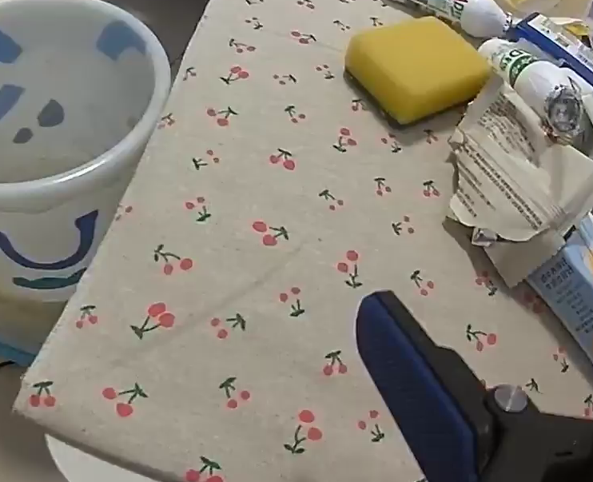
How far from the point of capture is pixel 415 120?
292 millimetres

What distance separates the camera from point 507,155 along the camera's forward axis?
9.65 inches

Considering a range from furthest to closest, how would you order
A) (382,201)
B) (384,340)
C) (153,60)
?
(153,60)
(382,201)
(384,340)

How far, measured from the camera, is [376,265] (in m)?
0.232

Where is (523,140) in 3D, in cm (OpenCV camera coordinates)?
(12.7, -4.7, 24.6)

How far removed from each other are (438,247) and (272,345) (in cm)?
10.2

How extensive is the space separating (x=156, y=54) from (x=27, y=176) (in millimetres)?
213

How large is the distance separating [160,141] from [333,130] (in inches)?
3.81

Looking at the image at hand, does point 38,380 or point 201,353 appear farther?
point 201,353

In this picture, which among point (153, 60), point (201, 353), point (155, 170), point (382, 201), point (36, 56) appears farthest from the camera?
point (36, 56)

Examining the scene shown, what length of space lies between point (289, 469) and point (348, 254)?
101 millimetres

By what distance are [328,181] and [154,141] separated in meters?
0.092

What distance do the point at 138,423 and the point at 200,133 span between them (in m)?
0.150

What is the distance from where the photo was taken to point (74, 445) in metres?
0.159

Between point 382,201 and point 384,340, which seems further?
point 382,201

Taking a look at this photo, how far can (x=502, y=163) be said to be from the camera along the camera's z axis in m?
0.245

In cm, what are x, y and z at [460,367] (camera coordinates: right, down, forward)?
(3.3, 2.5, 9.0)

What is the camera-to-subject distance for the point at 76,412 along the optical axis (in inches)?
6.39

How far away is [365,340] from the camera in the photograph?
0.114 metres

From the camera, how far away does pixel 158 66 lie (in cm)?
28.0

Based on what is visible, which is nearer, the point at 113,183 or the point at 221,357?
the point at 221,357

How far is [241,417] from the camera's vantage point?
0.592ft

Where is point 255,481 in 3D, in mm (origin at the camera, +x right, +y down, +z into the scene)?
(-9, 89, 167)
